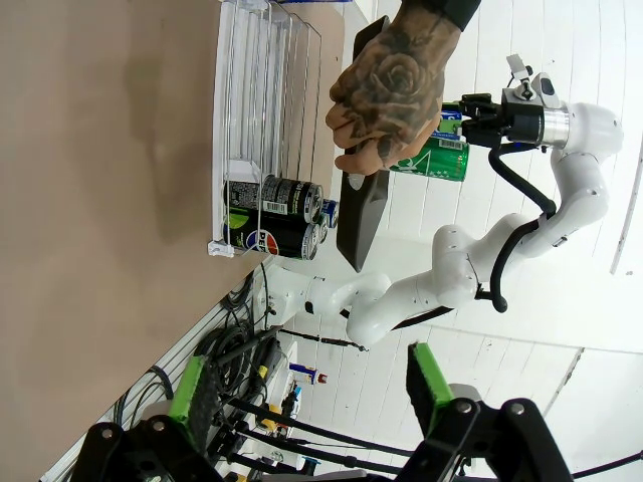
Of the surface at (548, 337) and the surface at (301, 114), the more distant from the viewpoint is the surface at (548, 337).
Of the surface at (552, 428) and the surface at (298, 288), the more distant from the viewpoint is the surface at (552, 428).
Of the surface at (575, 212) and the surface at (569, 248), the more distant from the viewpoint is the surface at (569, 248).
